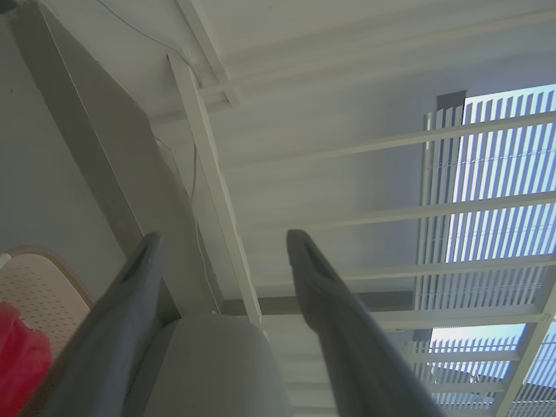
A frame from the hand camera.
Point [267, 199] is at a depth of 1.124 meters.
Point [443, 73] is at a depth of 0.814 meters.
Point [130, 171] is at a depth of 0.690 meters.
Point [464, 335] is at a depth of 1.084 meters.
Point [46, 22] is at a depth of 0.459 meters.
